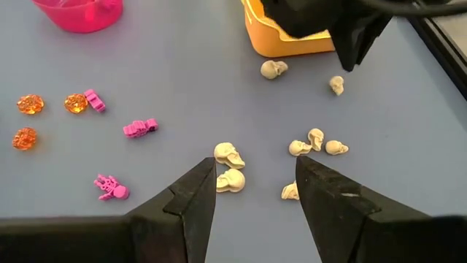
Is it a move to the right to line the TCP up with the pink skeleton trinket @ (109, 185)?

no

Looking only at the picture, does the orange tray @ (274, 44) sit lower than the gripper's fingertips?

no

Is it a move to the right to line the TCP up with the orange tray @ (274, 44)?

yes

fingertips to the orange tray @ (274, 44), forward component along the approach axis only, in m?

0.217

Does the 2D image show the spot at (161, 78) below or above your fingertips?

above

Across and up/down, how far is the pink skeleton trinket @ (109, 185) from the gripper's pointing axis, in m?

0.127 left, 0.071 down

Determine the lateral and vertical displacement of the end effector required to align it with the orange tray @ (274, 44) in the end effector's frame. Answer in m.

0.042 right, 0.053 up

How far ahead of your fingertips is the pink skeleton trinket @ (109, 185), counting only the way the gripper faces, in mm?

95

